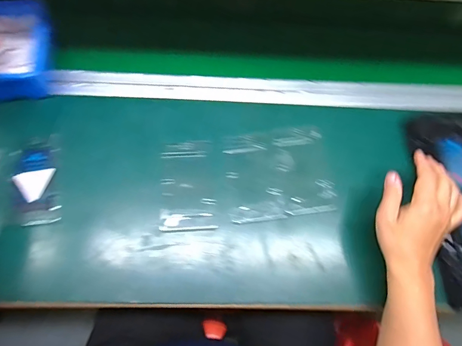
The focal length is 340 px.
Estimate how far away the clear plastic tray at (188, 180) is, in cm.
47.5
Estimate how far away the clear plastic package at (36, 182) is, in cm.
46.4
